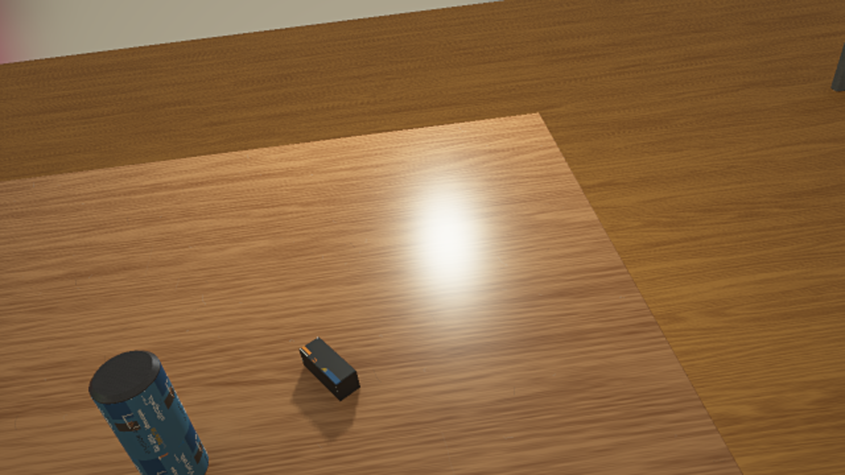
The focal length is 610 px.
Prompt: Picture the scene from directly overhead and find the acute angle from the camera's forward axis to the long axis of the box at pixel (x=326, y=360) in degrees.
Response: 37

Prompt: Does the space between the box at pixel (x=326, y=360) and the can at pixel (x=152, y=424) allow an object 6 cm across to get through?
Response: Yes.

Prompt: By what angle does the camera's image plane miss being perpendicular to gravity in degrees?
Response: 54

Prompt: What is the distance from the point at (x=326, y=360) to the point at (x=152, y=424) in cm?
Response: 18

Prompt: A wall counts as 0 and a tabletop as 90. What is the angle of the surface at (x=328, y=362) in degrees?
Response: 90

